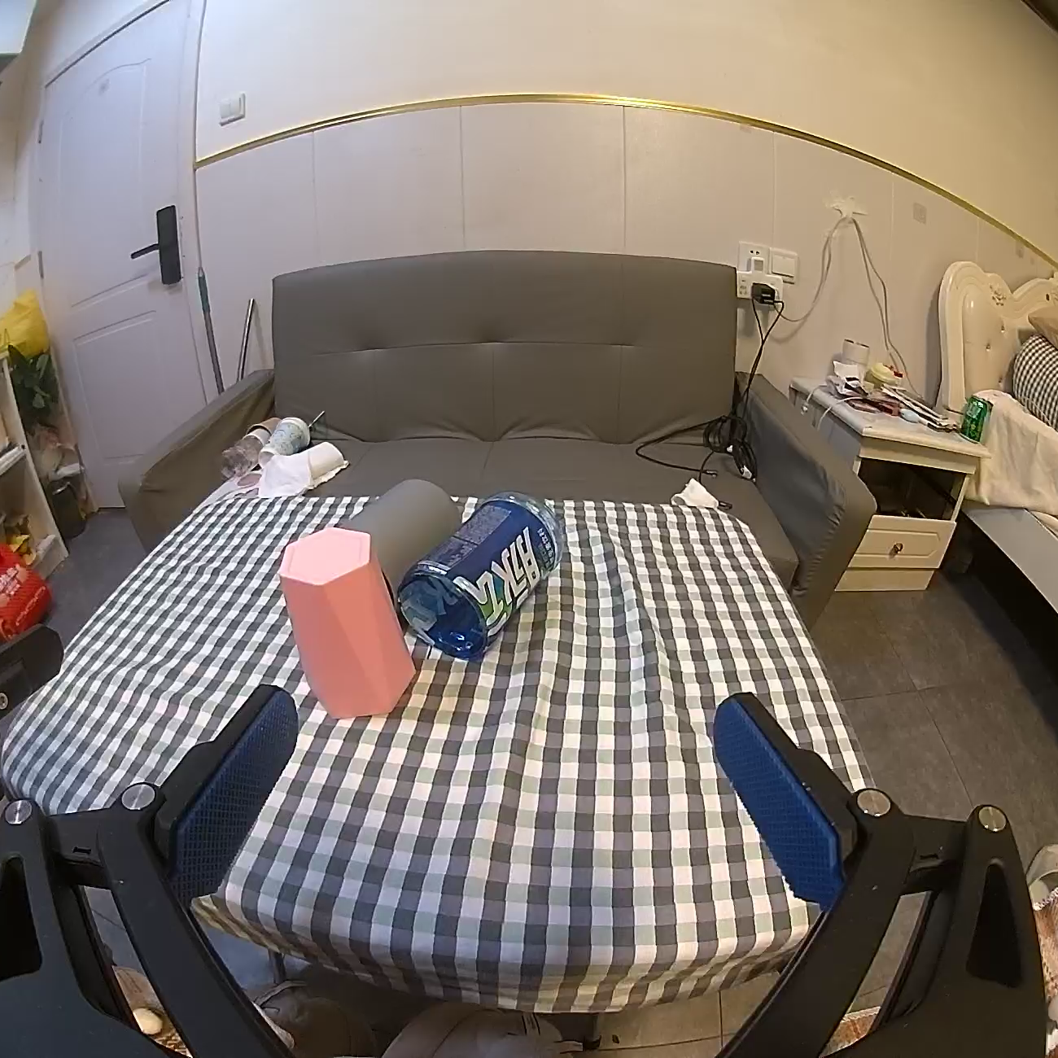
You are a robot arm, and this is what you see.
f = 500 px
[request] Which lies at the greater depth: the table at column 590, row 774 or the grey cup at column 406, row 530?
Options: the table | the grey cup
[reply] the grey cup
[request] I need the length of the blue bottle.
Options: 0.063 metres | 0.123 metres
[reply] 0.123 metres
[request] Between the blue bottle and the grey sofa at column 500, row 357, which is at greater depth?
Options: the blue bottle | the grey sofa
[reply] the grey sofa
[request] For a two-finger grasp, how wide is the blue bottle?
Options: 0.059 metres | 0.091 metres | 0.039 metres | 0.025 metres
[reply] 0.059 metres
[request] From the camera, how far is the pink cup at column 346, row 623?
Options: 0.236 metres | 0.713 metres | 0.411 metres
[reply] 0.236 metres
